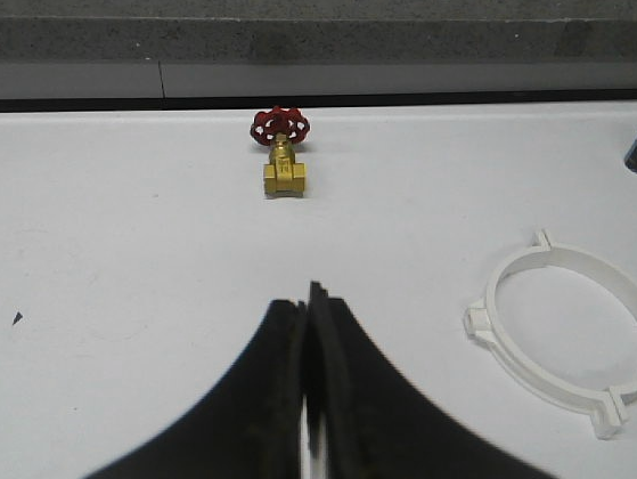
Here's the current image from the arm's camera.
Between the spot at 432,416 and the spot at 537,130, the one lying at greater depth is the spot at 537,130.
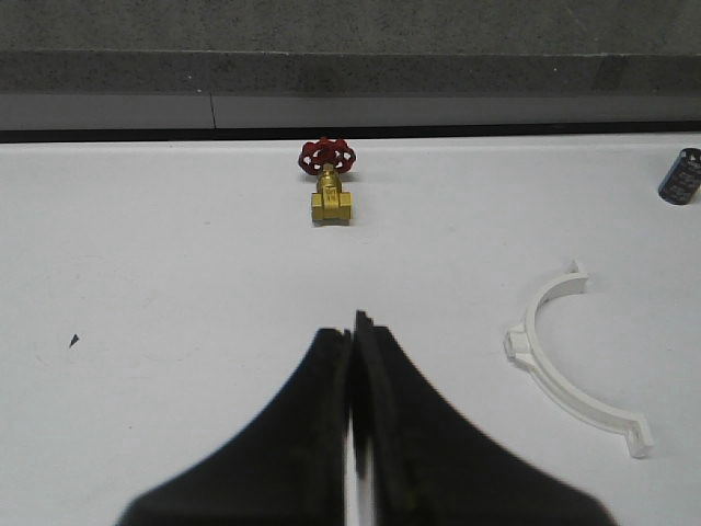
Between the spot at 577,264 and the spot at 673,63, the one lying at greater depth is the spot at 673,63.
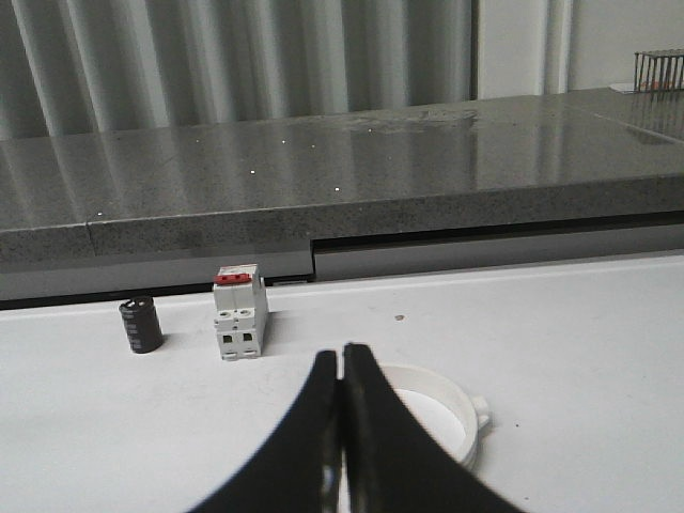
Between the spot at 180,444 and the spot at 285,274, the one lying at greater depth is the spot at 285,274.
